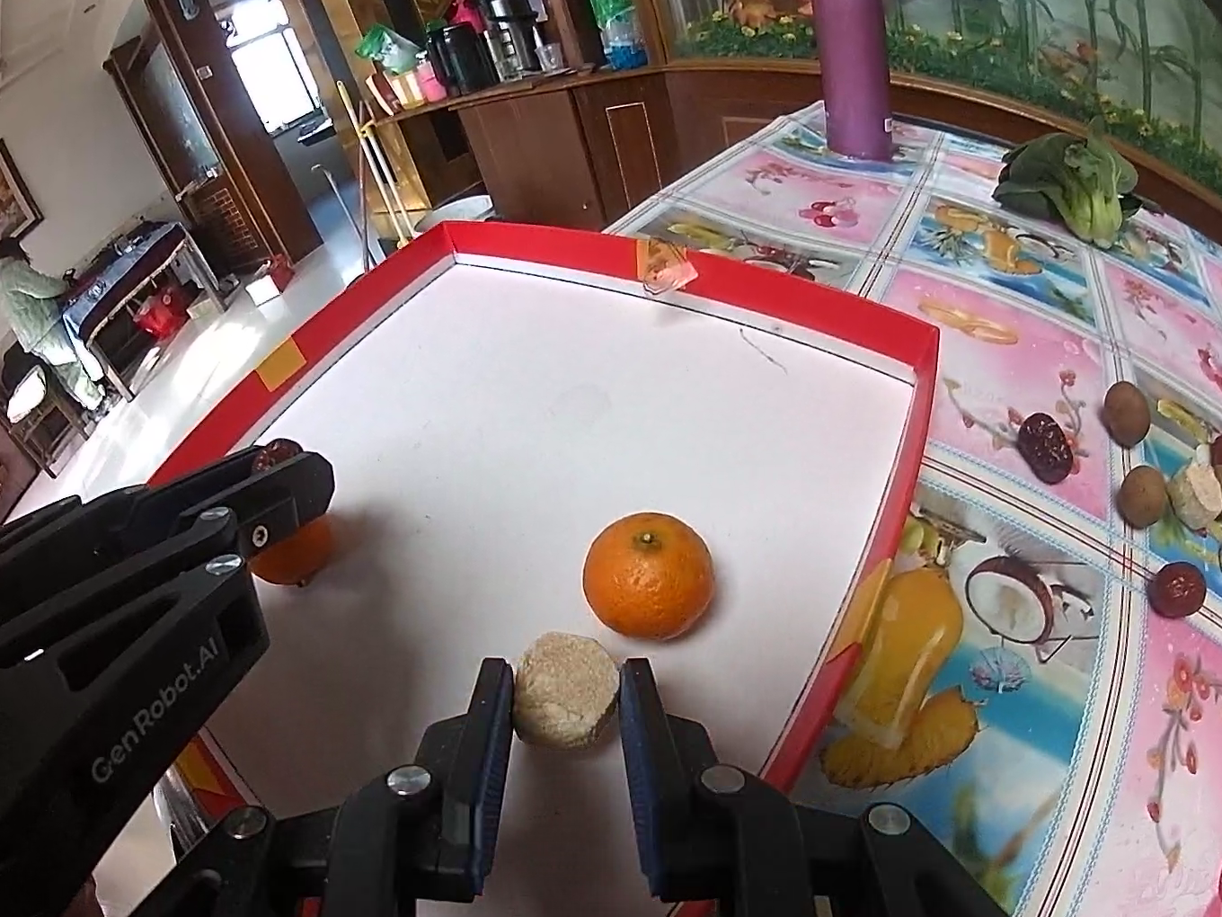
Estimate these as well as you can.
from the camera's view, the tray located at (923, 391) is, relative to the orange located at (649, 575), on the right.
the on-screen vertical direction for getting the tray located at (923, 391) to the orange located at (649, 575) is down
